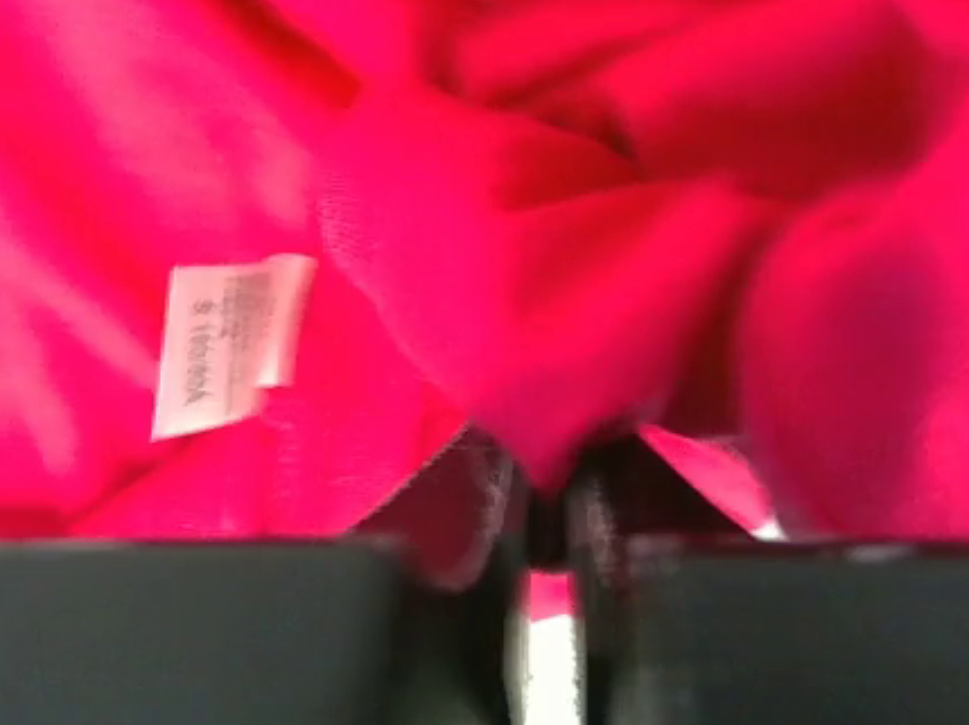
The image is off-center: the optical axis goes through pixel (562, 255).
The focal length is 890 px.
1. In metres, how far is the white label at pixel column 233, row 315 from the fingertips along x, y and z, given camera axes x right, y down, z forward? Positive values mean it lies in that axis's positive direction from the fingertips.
(-0.061, -0.009, 0.019)
